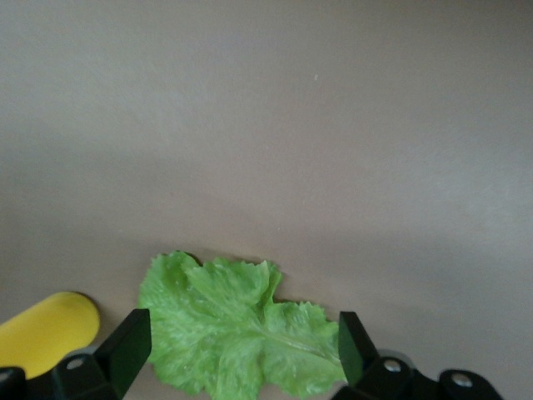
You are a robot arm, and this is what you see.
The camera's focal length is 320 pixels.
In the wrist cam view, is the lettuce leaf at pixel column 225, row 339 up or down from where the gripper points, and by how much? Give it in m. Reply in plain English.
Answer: Relative to where the jaws point in the wrist view, the lettuce leaf at pixel column 225, row 339 is 0.050 m down.
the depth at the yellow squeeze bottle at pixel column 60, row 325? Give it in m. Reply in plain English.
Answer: The yellow squeeze bottle at pixel column 60, row 325 sits 0.212 m from the camera.
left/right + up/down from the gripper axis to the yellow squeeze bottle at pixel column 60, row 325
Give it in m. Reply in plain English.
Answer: To line the gripper up with the yellow squeeze bottle at pixel column 60, row 325 in its own frame, it should move 0.127 m left and 0.028 m down.
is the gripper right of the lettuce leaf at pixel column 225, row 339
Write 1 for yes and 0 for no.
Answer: 1
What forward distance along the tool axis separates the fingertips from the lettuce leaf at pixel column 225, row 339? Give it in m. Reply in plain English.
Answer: The axial distance from the jaws to the lettuce leaf at pixel column 225, row 339 is 0.068 m.
